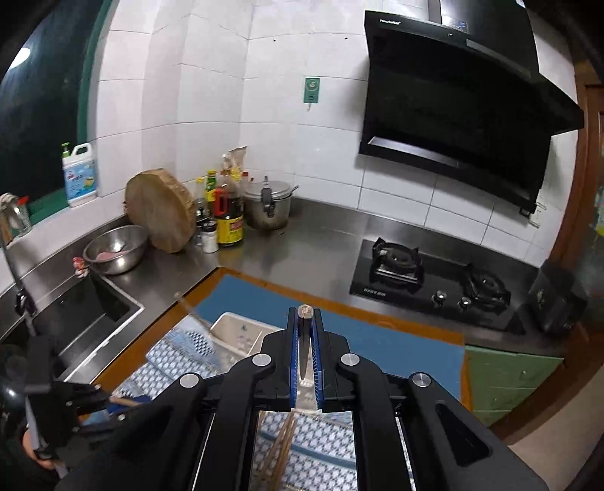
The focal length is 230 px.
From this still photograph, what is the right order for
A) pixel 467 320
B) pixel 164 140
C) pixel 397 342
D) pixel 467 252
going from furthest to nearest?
1. pixel 467 252
2. pixel 164 140
3. pixel 467 320
4. pixel 397 342

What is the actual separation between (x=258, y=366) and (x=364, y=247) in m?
0.964

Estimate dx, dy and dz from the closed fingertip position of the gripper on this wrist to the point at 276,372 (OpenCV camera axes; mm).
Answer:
(-10, 4, -55)

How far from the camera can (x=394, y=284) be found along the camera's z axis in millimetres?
764

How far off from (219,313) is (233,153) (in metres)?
0.803

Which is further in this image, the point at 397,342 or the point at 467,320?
the point at 467,320

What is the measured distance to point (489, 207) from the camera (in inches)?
31.50

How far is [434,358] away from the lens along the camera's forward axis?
0.440 m

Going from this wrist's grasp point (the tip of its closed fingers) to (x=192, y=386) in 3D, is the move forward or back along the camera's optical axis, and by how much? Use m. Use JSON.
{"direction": "back", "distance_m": 0.069}

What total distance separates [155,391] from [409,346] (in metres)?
0.560

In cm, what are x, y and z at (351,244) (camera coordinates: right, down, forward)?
(22.2, -5.7, 100.2)

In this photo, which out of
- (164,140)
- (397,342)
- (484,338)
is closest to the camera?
(397,342)

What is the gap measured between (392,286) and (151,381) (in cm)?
75.8

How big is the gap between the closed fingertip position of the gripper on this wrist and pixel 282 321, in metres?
0.424

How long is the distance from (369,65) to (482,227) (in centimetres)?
89.5

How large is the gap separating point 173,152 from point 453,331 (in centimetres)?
116.0

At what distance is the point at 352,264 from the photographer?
85.4 centimetres

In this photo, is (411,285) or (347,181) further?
(347,181)

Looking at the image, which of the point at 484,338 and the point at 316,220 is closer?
the point at 484,338

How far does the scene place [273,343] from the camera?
90 millimetres

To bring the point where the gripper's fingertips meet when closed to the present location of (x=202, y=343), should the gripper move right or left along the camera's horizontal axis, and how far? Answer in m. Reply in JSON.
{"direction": "left", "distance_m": 0.219}

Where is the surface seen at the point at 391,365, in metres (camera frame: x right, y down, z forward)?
(0.196, 0.235, 0.440)

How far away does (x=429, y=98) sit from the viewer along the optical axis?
64.3 centimetres

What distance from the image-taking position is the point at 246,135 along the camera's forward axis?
1057mm

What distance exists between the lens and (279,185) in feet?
3.282

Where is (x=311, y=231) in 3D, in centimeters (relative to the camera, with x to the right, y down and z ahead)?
(4.7, -11.7, 106.3)

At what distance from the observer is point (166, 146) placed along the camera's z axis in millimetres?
731
